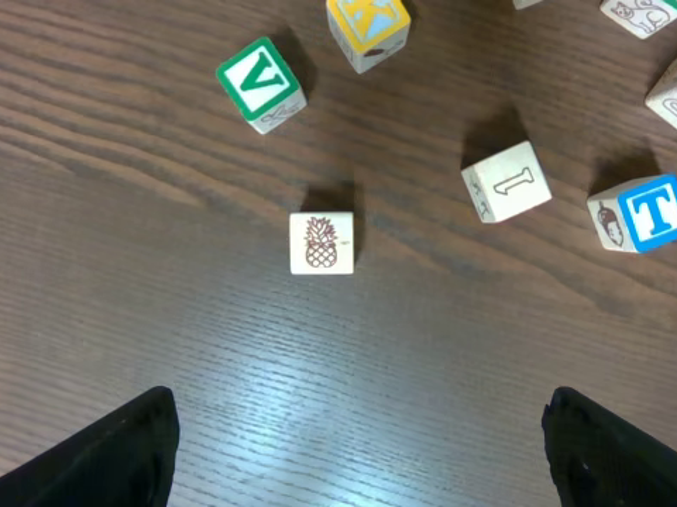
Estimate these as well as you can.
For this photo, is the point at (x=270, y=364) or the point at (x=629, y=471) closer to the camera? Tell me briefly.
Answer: Should be the point at (x=629, y=471).
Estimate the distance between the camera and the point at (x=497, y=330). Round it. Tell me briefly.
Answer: That's 10 in.
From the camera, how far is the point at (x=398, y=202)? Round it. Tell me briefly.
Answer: Approximately 10 in.
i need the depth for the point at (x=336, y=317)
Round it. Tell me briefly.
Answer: I'd say 10 in.
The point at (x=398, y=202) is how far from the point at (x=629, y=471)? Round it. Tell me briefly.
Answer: That's roughly 8 in.
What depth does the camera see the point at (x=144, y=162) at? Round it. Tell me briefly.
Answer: The camera is 10 in from the point at (x=144, y=162).
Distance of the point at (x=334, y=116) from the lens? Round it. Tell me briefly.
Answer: The depth is 10 in.
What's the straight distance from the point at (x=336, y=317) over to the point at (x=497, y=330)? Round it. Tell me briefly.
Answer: I'd say 3 in.
